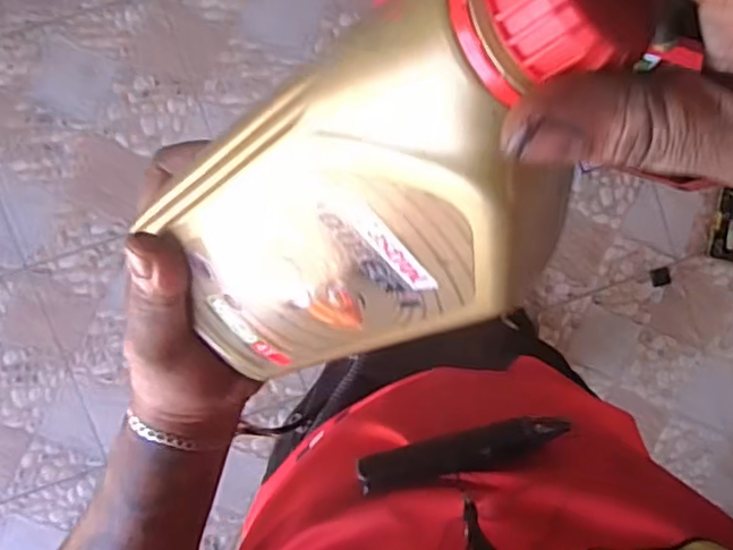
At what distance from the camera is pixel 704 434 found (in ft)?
4.80

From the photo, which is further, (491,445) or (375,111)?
(491,445)

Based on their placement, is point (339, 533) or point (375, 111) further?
point (339, 533)

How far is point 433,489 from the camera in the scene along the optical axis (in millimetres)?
366

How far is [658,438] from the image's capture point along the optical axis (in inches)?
56.69

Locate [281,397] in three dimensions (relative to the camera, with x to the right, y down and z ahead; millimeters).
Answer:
(-80, 125, 737)

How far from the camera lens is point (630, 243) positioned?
1447 mm

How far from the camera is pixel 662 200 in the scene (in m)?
1.43

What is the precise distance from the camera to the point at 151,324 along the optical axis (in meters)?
0.31

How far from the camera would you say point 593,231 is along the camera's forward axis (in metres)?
1.45

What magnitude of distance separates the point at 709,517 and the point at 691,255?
1.24 metres

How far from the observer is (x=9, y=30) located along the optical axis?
4.695 feet

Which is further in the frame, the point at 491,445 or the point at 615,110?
the point at 491,445

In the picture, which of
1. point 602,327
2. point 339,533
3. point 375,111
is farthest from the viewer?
point 602,327

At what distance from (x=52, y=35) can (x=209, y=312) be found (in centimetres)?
129.1

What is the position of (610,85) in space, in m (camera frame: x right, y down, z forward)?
(0.055, -0.042, 0.157)

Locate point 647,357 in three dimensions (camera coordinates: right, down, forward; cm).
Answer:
(59.8, 17.5, 144.5)

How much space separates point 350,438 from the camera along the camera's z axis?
0.46m

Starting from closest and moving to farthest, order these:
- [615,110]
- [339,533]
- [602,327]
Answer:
[615,110] < [339,533] < [602,327]

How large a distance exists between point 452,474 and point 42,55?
4.351 feet

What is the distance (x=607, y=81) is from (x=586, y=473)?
261 millimetres

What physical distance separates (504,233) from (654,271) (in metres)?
1.37

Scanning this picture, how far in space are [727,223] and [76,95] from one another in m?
1.28
